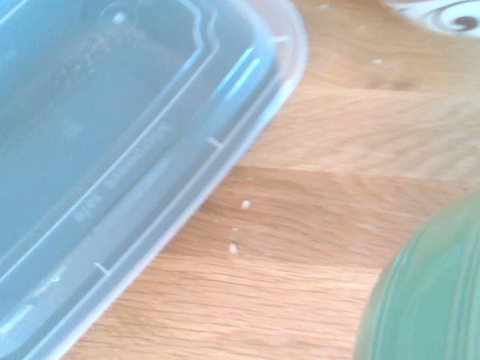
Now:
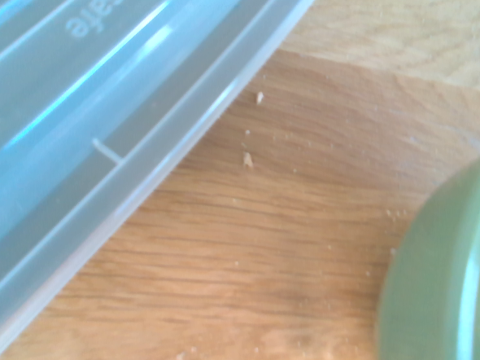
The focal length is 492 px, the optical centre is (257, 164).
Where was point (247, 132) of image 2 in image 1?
[234, 229]
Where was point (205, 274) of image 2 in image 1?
[199, 325]
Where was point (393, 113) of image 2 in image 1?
[354, 206]
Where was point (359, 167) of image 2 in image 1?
[320, 250]
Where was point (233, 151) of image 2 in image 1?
[223, 242]
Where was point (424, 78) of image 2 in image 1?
[386, 175]
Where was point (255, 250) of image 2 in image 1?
[234, 311]
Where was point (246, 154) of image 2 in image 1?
[232, 244]
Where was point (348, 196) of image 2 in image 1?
[309, 272]
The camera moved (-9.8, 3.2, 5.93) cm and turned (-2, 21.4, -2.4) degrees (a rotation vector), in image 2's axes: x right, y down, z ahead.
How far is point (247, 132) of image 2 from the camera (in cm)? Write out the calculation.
In image 1: (234, 229)
Lens distortion: small
Corrected for the turn = (234, 229) rotated by (2, -21.4, 2.4) degrees = (35, 211)
Disparity in x = 35 − 247 = -212 px
Pixels from centre = 35 − 257 = -222 px
Depth = (focal length × move right − pixels from centre × move ahead) / disparity = (492 × (-9.8) − (-222) × 5.93) / (-212) = (-4821.6 − (-1316.46)) / (-212) = -3505.14 / (-212) = 16.5 cm
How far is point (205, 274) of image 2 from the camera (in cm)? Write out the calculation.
In image 1: (199, 325)
Lens distortion: small
Corrected for the turn = (199, 325) rotated by (2, -21.4, 2.4) degrees = (-12, 318)
Disparity in x = -12 − 205 = -217 px
Pixels from centre = -12 − 257 = -269 px
Depth = (focal length × move right − pixels from centre × move ahead) / disparity = (492 × (-9.8) − (-269) × 5.93) / (-217) = (-4821.6 − (-1595.17)) / (-217) = -3226.43 / (-217) = 14.9 cm
